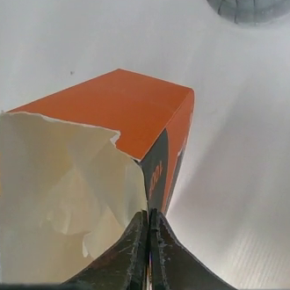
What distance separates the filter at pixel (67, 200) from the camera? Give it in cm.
14.9 cm
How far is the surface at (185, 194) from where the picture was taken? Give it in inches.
13.3 in
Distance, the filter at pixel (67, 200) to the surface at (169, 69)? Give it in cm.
24.5 cm
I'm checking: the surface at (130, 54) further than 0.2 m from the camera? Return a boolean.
true
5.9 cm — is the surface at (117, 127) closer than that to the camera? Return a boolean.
false
